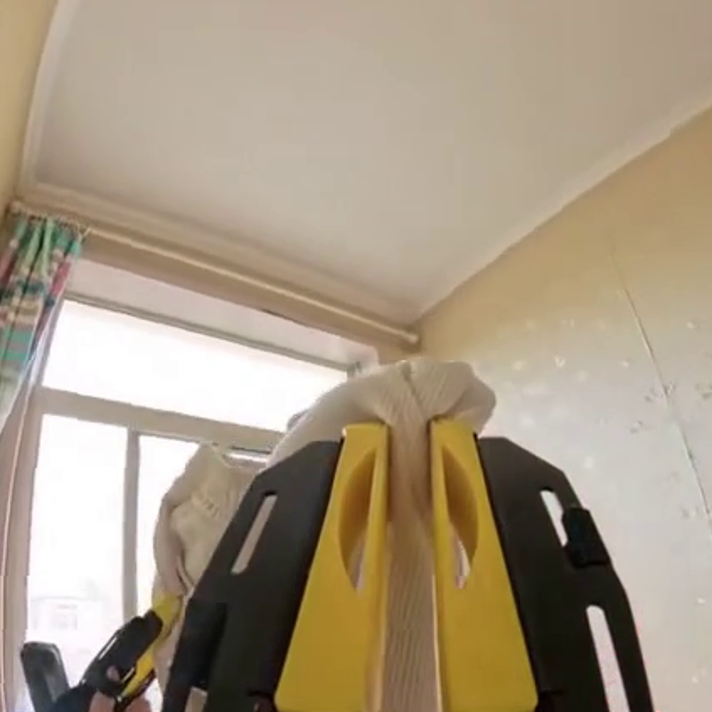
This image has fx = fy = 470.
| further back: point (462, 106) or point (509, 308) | point (509, 308) |
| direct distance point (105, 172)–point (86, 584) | 6 ft |
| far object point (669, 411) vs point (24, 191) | point (24, 191) |
